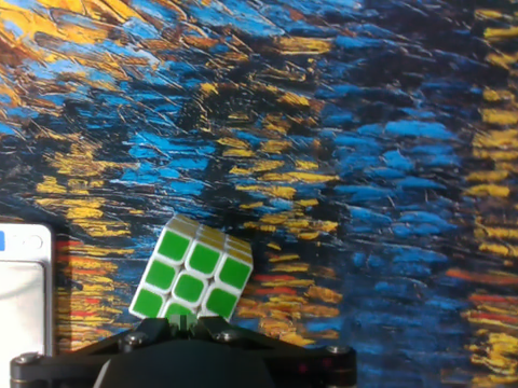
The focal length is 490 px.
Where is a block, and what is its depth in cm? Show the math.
Location: (149, 301)
Edge pixels: (133, 298), (160, 310)
Apparent size = √((160 - 133)² + (310 - 298)²) = 30 px
Real size ≈ 1.7 cm
Distance = focal length × real size / apparent size = 490 × 1.7 / 30 = 27.8 cm
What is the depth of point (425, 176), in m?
0.307
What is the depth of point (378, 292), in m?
0.318
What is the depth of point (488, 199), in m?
0.306
